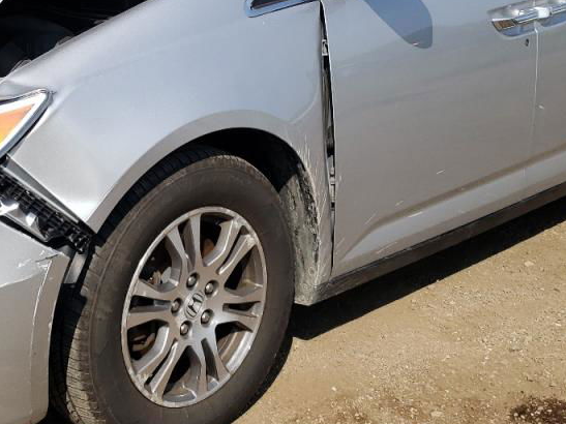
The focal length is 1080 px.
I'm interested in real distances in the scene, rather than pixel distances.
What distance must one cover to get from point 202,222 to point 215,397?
50 centimetres

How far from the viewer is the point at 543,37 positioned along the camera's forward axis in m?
3.81

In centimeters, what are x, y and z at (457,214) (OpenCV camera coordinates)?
(58, 0, 373)

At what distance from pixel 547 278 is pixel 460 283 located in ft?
1.17

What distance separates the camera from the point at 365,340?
12.3 feet

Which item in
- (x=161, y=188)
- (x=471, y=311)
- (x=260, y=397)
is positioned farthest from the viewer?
(x=471, y=311)

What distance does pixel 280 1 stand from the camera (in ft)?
9.71

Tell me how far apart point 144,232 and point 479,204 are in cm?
158

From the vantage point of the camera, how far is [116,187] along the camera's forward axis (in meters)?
2.50

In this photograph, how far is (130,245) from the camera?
8.47 ft

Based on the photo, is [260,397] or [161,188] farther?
[260,397]

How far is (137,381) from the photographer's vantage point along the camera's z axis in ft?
9.08

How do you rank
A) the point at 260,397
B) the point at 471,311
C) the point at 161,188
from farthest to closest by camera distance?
1. the point at 471,311
2. the point at 260,397
3. the point at 161,188

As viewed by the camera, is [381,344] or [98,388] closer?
[98,388]

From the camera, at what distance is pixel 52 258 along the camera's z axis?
2.41 m

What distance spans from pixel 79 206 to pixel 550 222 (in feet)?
9.97

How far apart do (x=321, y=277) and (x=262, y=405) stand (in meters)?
0.42

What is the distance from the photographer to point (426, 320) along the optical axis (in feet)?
12.9

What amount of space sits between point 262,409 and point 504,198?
4.12 feet

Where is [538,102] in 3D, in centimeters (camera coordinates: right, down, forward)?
(89, -39, 388)

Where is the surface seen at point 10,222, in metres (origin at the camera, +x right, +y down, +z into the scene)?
(-0.60, 0.03, 2.36)

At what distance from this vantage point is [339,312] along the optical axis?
3951mm

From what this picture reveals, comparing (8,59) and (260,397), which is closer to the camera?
(8,59)
